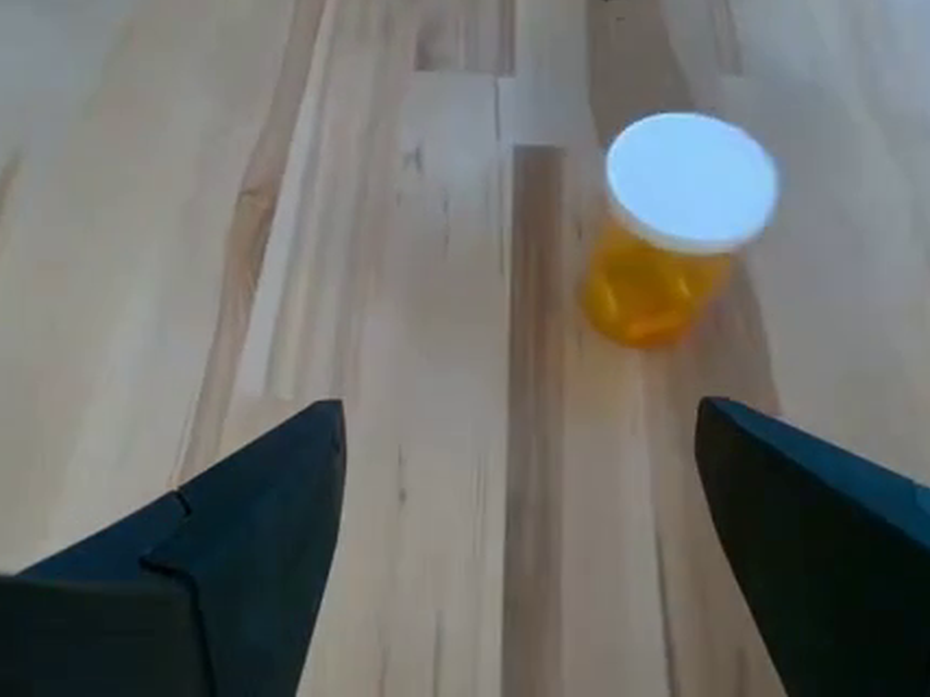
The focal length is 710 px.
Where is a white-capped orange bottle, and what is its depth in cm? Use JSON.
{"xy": [691, 170], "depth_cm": 19.1}
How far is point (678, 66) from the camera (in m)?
0.301
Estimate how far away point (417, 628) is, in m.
0.190
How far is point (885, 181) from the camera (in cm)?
27.1
